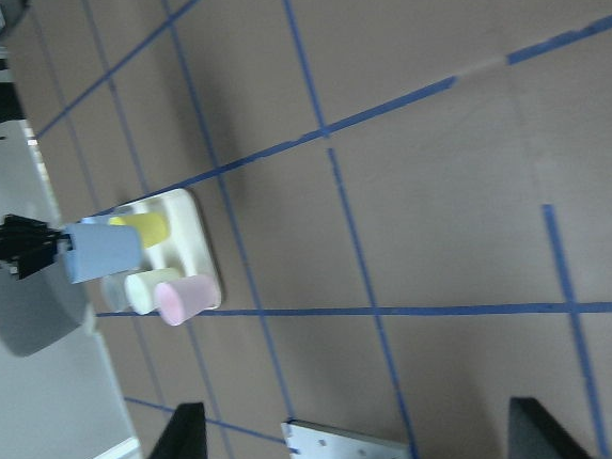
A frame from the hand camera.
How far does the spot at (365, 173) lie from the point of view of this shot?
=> 60.4 cm
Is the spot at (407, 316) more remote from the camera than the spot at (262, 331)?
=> no
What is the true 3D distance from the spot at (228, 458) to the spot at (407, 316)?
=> 63.1 cm
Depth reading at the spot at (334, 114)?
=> 61.5 cm
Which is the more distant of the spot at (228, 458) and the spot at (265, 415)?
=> the spot at (228, 458)
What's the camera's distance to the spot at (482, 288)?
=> 53.1 cm
